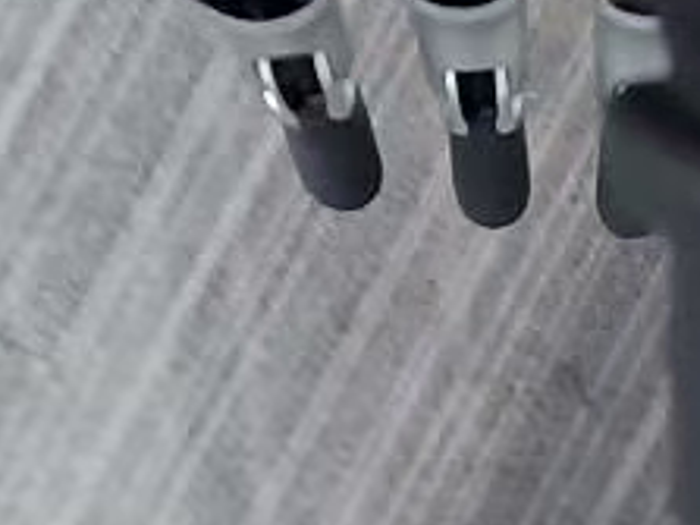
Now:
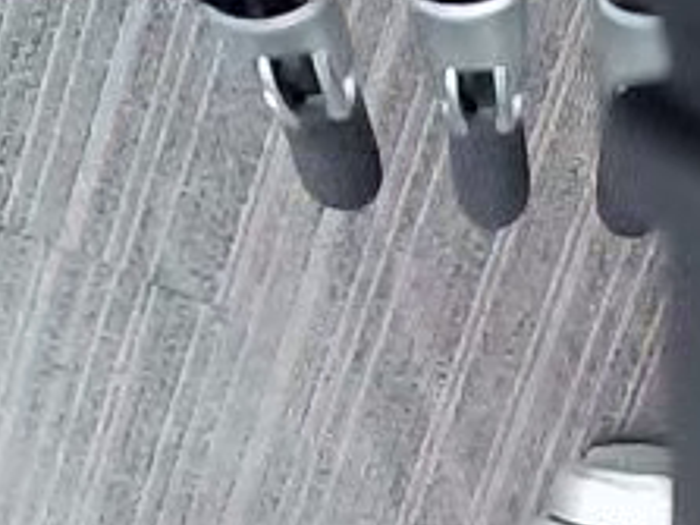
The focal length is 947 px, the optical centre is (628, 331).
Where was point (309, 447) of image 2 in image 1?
[123, 519]
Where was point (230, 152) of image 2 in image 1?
[96, 218]
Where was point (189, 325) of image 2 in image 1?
[24, 380]
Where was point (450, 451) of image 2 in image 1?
out of view
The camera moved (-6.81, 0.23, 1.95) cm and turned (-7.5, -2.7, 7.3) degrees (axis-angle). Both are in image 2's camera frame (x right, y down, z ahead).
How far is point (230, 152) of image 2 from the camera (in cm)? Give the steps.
Same point in image 1: (96, 218)
Lens distortion: small
Corrected for the turn = (96, 218) rotated by (7.5, 2.7, -7.3) degrees = (126, 161)
Parallax in x = 126 - 230 = -104 px
Pixels from centre = 126 - 628 = -502 px
Depth = (focal length * move right - pixels from centre * move ahead) / parallax = (947 * (-6.81) - (-502) * 1.95) / (-104) = (-6449.07 - (-978.9)) / (-104) = -5470.17 / (-104) = 52.6 cm
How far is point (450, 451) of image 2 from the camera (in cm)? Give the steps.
Same point in image 1: out of view, so can't triangulate
Depth by eye: about 54.1 cm
